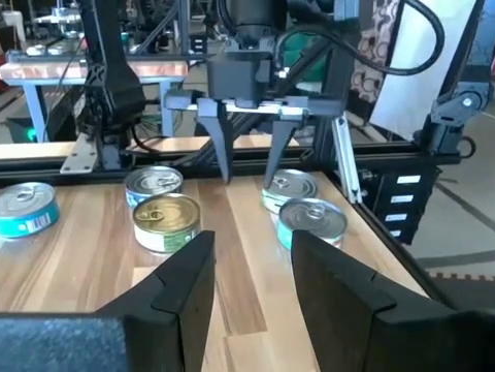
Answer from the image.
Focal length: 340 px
Operator: If this photo were rotated 90 degrees counterclockwise, would the green-labelled can at 22,211 be above or below the lid at 166,213?
Robot: below
Operator: Starting your eye at the green-labelled can at 22,211 in the image and moving it to the lid at 166,213, does your gaze move right or left?
Robot: right
